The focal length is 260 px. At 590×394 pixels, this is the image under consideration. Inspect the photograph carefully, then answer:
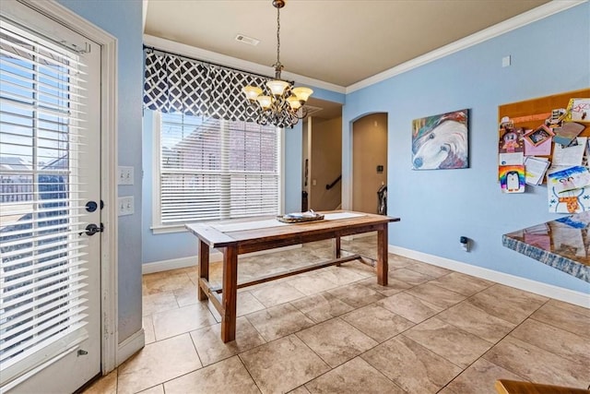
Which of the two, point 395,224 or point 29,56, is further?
point 395,224

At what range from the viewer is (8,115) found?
117 centimetres

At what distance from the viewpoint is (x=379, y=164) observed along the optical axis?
6.13 meters

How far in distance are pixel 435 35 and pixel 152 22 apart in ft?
11.1

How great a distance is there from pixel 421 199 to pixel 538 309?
1.85 metres

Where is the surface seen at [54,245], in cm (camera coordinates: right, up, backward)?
(-124, -25, -136)

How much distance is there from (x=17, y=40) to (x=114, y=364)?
1863 mm

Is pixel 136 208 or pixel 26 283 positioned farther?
pixel 136 208

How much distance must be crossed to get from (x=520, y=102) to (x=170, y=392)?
4.12m

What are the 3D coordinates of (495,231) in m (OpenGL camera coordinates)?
(2.40, -0.41, -3.16)

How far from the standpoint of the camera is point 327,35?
10.7ft

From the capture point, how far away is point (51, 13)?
1.30 meters

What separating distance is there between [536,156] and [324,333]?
2.83 m

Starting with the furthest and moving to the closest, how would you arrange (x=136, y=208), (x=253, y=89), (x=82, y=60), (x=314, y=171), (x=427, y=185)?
(x=314, y=171) > (x=427, y=185) > (x=253, y=89) > (x=136, y=208) > (x=82, y=60)

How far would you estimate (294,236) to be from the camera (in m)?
2.21

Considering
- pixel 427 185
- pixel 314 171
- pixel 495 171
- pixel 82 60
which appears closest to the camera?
pixel 82 60

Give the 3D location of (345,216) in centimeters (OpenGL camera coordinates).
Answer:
(59, -23, -310)

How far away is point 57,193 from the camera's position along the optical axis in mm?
1390

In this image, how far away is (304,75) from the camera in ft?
14.8

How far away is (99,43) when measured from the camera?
1559 millimetres

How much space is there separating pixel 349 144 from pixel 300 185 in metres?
1.38

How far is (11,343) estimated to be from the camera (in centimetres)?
118

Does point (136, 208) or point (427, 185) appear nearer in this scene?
point (136, 208)
